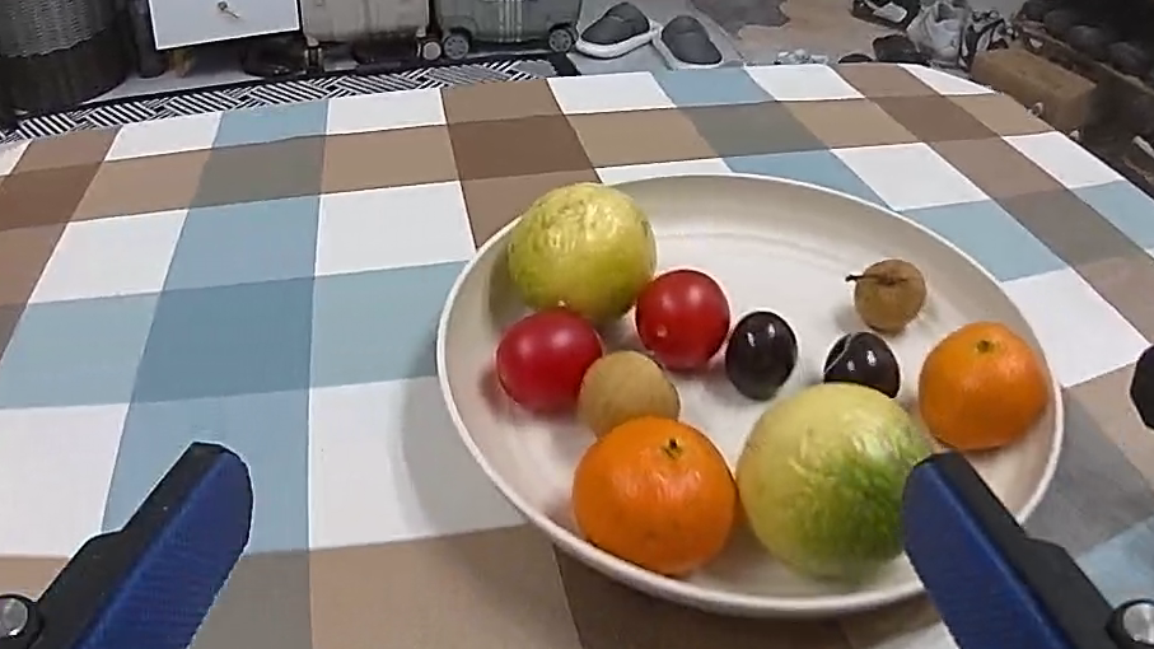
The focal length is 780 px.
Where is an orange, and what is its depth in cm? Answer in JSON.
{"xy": [657, 493], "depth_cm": 19.4}
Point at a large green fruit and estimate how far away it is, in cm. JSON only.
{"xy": [826, 463], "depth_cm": 18.6}
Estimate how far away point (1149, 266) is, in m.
0.351
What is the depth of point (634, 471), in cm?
19.8
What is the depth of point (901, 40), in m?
2.077
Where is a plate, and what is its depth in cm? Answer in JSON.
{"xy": [784, 246], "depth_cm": 33.4}
